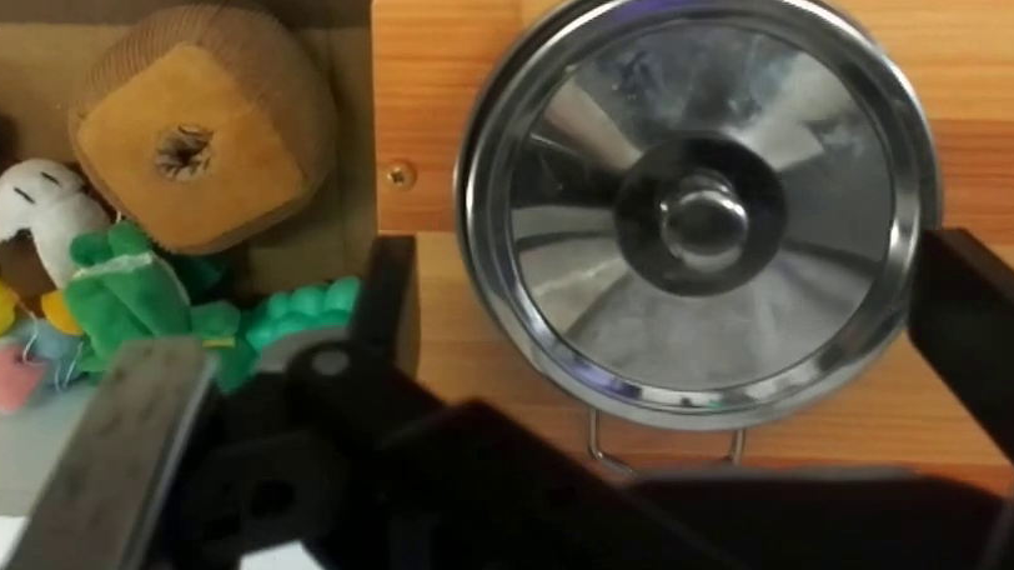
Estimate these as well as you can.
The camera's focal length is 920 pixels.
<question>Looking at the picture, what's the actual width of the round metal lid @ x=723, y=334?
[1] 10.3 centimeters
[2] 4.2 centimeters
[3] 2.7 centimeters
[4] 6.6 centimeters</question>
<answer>1</answer>
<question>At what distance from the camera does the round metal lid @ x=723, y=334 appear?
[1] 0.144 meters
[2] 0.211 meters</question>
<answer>2</answer>
